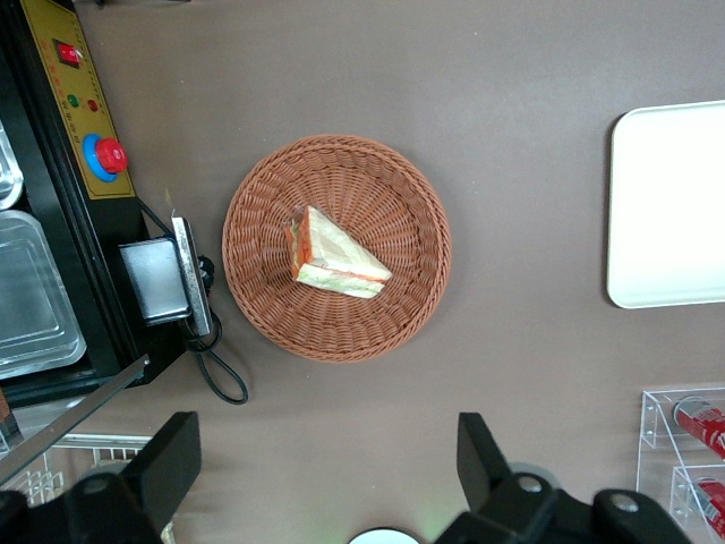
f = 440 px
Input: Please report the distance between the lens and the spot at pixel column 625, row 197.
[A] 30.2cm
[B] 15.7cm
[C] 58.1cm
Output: C
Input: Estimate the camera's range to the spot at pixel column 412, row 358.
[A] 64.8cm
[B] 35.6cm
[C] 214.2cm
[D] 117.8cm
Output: A
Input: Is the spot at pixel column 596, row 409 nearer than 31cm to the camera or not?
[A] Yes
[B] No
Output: B
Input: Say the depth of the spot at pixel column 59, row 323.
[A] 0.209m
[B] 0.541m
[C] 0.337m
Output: B
